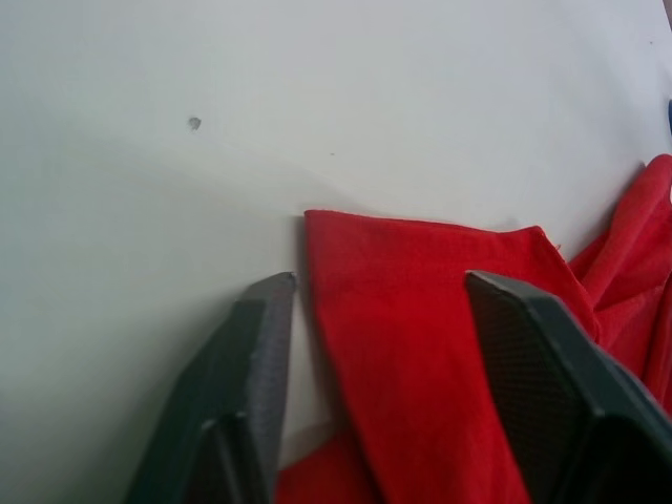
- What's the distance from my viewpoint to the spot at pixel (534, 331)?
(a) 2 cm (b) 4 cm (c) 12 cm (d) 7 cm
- d
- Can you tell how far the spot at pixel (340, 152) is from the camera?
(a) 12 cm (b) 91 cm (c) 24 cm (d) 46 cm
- a
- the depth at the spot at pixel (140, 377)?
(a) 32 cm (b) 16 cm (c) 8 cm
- c
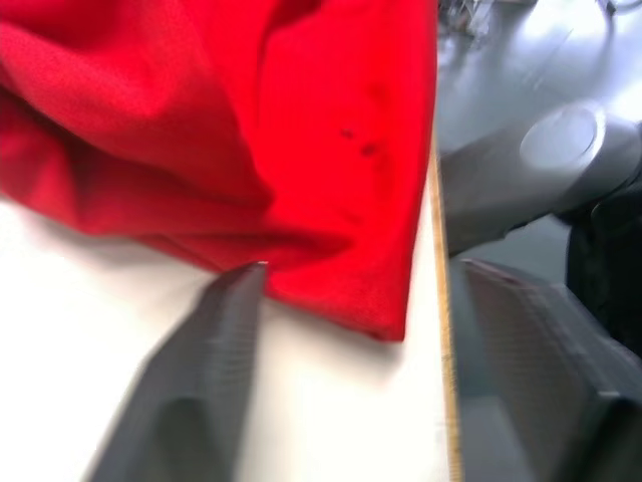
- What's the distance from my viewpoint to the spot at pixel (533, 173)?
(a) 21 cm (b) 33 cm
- b
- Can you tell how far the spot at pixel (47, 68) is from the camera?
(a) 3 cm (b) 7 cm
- b
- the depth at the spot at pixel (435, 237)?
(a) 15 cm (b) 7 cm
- a
